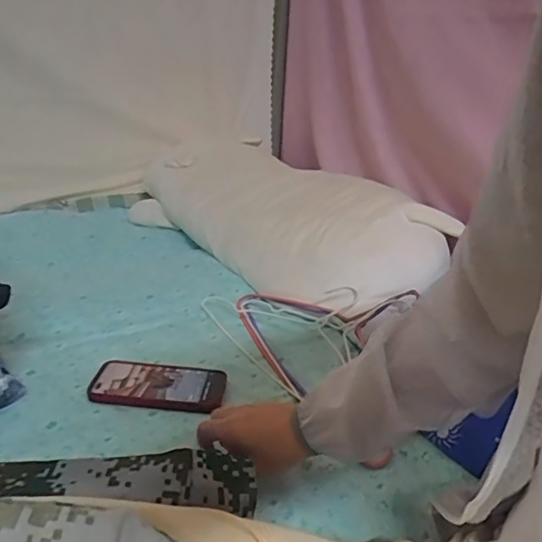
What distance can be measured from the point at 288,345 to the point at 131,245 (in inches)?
19.69

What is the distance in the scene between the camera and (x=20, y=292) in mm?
867

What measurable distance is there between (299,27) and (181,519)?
1.24 m

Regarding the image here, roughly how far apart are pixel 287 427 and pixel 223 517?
152 mm

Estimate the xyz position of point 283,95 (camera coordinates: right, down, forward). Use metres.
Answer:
(0.033, -0.478, 1.437)

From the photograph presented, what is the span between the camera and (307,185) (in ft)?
3.53

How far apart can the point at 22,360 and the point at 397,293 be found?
21.75 inches

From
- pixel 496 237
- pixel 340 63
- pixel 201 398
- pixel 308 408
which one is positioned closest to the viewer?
pixel 496 237

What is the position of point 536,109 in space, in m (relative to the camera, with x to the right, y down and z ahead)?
(0.117, -0.071, 0.234)

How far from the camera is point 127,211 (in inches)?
51.06

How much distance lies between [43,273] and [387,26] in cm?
82.9

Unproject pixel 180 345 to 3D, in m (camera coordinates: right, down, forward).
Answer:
(-0.135, 0.112, 0.784)

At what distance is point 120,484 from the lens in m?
0.40

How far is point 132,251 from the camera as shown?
110.2cm

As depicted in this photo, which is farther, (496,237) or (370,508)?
(370,508)

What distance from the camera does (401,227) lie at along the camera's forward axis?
0.90m

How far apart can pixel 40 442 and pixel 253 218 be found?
0.57 meters

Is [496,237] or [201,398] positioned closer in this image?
[496,237]

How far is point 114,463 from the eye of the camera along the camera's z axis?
0.42 m

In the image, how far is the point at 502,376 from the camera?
405 mm

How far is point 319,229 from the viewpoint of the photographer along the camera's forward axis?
90.5 centimetres

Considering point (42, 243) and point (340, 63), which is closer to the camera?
point (42, 243)

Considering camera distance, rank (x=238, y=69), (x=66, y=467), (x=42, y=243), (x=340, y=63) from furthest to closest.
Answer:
(x=238, y=69) → (x=340, y=63) → (x=42, y=243) → (x=66, y=467)
